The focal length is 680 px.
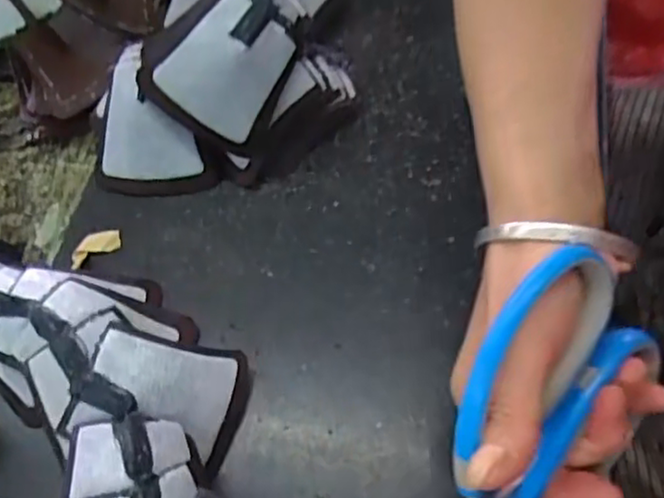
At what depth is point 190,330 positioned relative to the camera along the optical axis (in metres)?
0.354

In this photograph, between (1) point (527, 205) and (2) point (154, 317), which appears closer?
(1) point (527, 205)

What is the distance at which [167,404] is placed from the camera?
302 millimetres

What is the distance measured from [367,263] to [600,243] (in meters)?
0.143

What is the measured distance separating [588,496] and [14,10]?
1.603 ft

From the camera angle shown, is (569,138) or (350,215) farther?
(350,215)

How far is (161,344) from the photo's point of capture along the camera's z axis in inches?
12.13

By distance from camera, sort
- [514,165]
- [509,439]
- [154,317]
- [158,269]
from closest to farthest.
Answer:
[509,439], [514,165], [154,317], [158,269]

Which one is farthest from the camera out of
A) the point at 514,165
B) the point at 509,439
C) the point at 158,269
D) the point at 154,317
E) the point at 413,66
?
the point at 413,66

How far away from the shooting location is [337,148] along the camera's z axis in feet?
1.376

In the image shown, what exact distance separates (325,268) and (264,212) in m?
0.051

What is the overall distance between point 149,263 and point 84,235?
4.9 cm

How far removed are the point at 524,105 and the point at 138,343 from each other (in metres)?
0.196

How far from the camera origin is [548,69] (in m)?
0.299

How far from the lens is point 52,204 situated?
440 millimetres

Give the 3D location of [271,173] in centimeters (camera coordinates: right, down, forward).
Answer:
(-3.8, -4.5, 40.6)

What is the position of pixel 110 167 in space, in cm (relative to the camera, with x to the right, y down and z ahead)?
(-13.8, -5.0, 40.7)

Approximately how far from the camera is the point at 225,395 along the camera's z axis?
322 mm

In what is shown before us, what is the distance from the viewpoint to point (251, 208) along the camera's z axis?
398 millimetres

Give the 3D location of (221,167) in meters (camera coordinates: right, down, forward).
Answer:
(-0.067, -0.048, 0.401)

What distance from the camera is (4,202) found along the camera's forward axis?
44.3cm

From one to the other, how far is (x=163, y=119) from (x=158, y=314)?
0.113 m

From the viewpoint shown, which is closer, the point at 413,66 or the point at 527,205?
the point at 527,205
